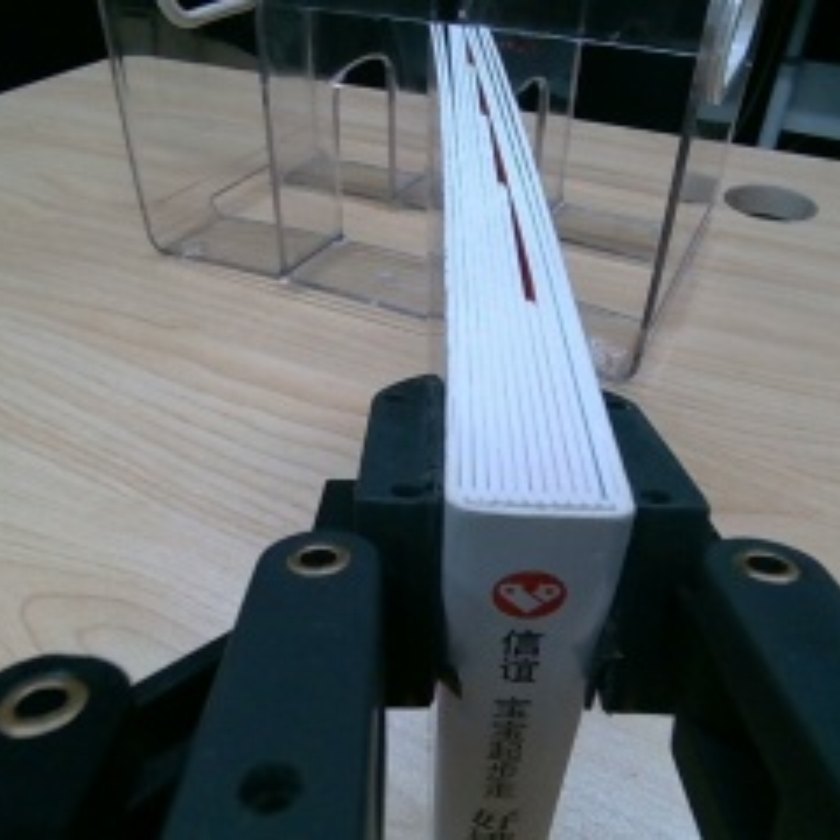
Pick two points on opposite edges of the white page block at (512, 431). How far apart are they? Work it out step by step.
Actual span: about 1.7 cm
Endpoints: (447, 432), (612, 431)
Span in the image = sqrt((612 - 447)^2 + (432 - 431)^2) = 165 px
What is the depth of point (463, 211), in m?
0.14
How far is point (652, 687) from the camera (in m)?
0.08
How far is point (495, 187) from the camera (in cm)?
15.3
